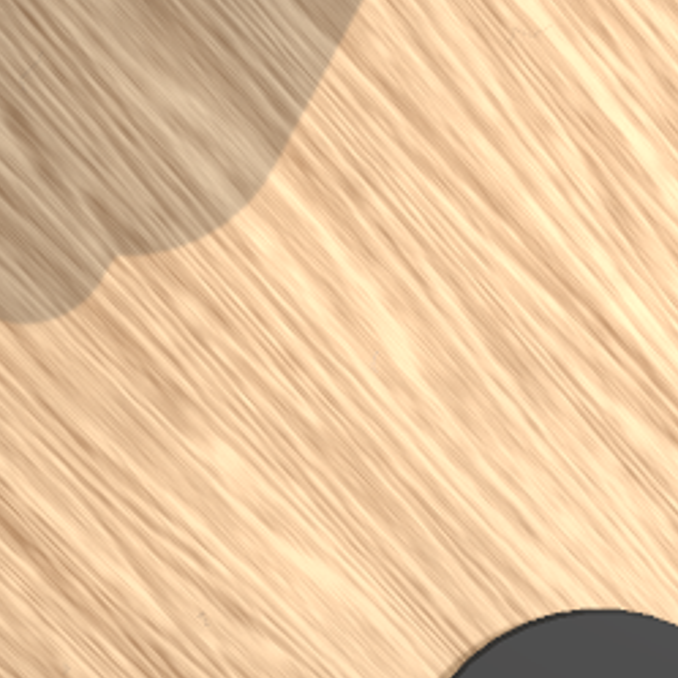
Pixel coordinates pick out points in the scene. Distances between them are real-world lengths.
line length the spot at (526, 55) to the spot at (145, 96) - 8 cm.
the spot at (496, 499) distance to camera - 22 cm.
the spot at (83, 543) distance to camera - 22 cm.
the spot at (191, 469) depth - 22 cm.
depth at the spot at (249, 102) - 21 cm.
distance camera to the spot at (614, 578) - 22 cm.
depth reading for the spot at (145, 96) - 21 cm.
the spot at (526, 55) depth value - 21 cm.
